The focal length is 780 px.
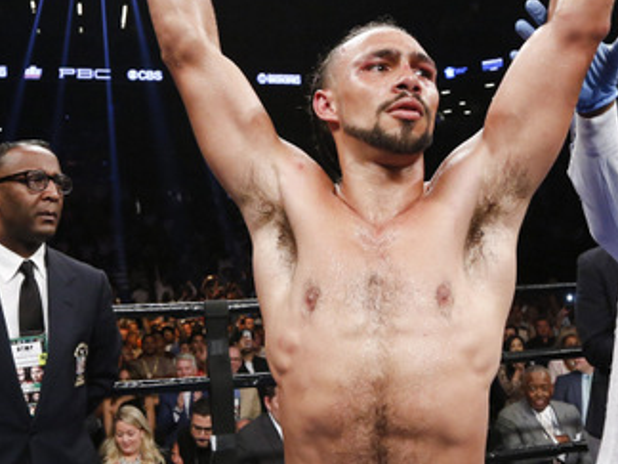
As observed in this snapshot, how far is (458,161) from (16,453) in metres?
1.51

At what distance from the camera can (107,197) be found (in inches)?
671

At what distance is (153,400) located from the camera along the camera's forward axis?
5.52 meters

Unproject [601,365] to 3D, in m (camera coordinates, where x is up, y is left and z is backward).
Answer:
(-0.53, -1.17, -3.14)

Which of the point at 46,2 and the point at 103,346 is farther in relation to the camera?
the point at 46,2

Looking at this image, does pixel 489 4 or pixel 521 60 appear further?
pixel 489 4

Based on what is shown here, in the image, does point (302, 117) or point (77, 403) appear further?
point (302, 117)

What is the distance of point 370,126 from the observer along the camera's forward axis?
1.55 metres

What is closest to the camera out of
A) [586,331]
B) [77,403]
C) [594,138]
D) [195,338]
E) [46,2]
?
[594,138]

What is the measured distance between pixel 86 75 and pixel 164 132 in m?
2.36

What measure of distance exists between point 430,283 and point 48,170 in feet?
5.01

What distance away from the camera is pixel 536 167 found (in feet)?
4.78

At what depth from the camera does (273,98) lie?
20.1 m

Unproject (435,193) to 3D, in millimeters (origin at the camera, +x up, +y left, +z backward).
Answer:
(77, -250, -1522)

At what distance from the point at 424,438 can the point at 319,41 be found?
19.9m

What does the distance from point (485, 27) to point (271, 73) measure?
234 inches

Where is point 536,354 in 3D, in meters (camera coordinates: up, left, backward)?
(-0.48, -0.91, -3.12)

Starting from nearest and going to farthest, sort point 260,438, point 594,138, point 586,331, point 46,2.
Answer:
point 594,138 → point 586,331 → point 260,438 → point 46,2

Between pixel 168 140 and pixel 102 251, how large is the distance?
4.56 m

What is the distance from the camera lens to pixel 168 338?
8.49m

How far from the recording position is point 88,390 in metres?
2.48

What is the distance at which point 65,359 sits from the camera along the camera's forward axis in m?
2.36

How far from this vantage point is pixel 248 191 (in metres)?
1.54
